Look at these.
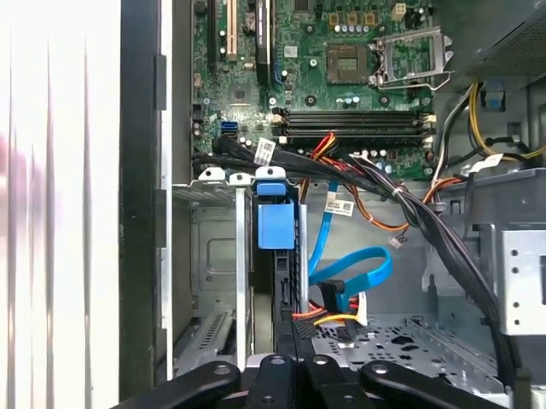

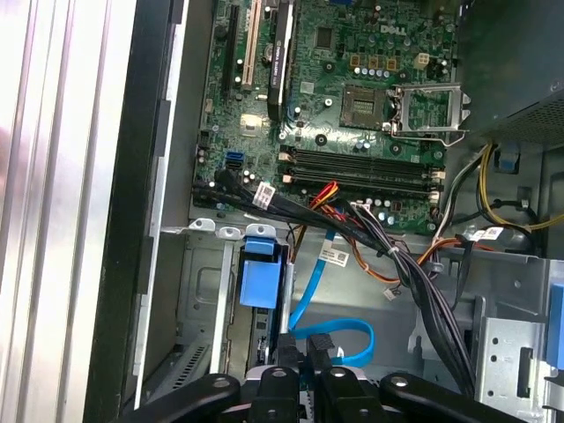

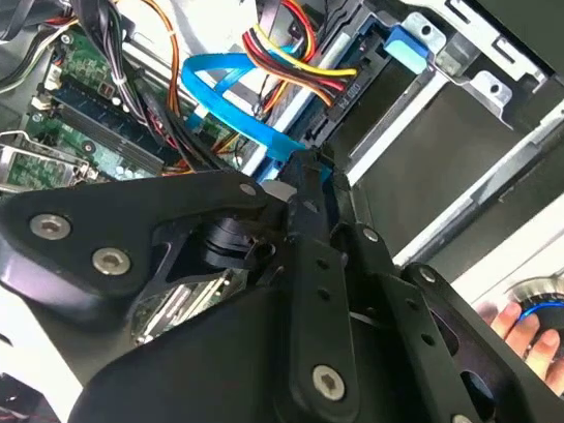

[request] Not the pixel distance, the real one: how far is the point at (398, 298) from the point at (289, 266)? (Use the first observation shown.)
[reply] The distance of the point at (398, 298) from the point at (289, 266) is about 20.3 centimetres.
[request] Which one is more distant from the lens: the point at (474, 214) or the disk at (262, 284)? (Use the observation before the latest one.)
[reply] Of the point at (474, 214) and the disk at (262, 284), the one with the larger depth is the point at (474, 214).
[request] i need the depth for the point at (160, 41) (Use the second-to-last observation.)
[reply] The point at (160, 41) lies at roughly 19.0 centimetres from the camera.
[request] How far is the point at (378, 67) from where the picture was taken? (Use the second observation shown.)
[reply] The distance between the lens and the point at (378, 67) is 35.3 centimetres.
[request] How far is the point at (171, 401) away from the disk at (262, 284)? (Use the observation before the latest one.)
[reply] distance from the point at (171, 401) to the disk at (262, 284) is roughly 11.1 centimetres
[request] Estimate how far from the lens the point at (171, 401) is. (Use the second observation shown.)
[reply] Seen from the camera, the point at (171, 401) lies at a depth of 9.6 centimetres.
